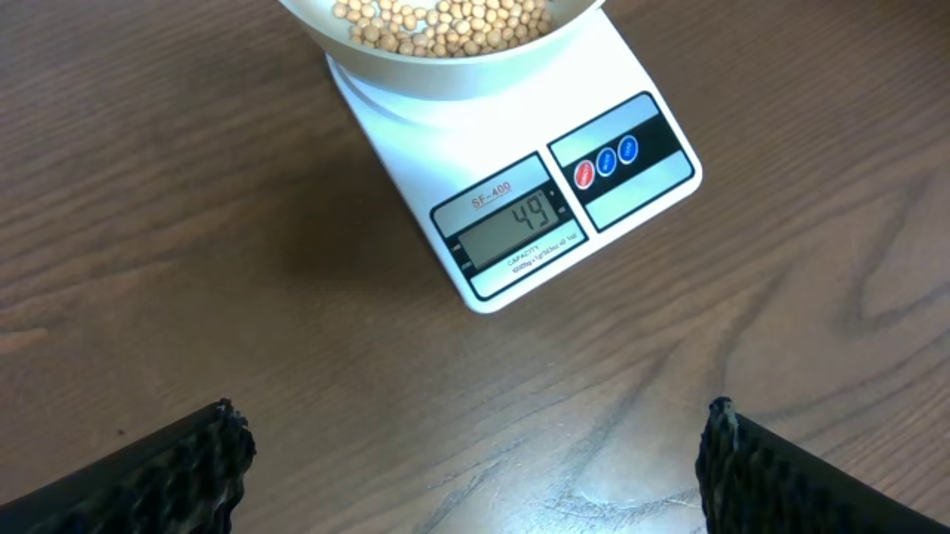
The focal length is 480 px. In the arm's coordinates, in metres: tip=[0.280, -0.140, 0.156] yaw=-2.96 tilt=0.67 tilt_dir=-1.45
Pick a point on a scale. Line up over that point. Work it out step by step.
Scale: at (511, 236)
Spot straight below the gripper: (462, 397)
Error right in the image ~ 0.024 m
Error up in the image ~ 0.082 m
Image right, in the arm's axes = (cos(yaw), sin(yaw)) = (cos(-2.96), sin(-2.96)) = (-0.984, -0.181)
Image up, in the arm's axes = (-sin(yaw), cos(yaw)) = (0.181, -0.984)
Move = error right * image right + error up * image up = 0.024 * (-0.984, -0.181) + 0.082 * (0.181, -0.984) = (-0.009, -0.085) m
New position = tip + move = (0.280, -0.140) + (-0.009, -0.085) = (0.271, -0.225) m
Length of the move = sqrt((-0.009)**2 + (-0.085)**2) = 0.085 m
Lined up before moving (within 0.02 m)? 0.085 >= 0.02, so no
